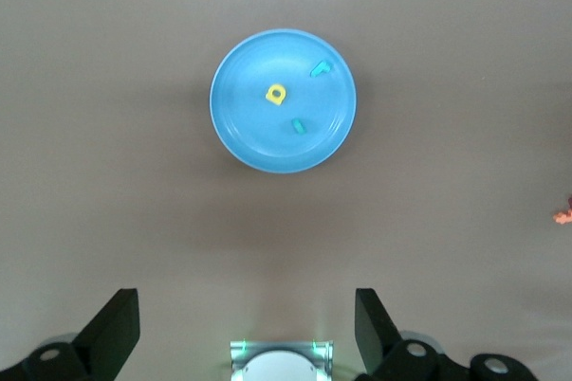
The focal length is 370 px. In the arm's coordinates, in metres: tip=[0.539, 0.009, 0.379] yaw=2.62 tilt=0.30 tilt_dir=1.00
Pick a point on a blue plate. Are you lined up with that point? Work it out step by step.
Blue plate: at (284, 100)
Where the gripper would land: (267, 99)
Offset right in the image ≈ 0.023 m
Offset up in the image ≈ -0.002 m
Image right, in the arm's axes = (cos(yaw), sin(yaw)) = (cos(2.62), sin(2.62)) = (-0.867, 0.498)
Image up, in the arm's axes = (-sin(yaw), cos(yaw)) = (-0.498, -0.867)
Move = offset right · image right + offset up · image up = 0.023 · (-0.867, 0.498) + (-0.002) · (-0.498, -0.867) = (-0.019, 0.013) m
New position = tip + move = (0.539, 0.009) + (-0.019, 0.013) = (0.520, 0.022) m
Distance to move = √((-0.019)² + 0.013²) = 0.023 m
Lined up (within 0.02 m)? 0.023 ≥ 0.02, so no
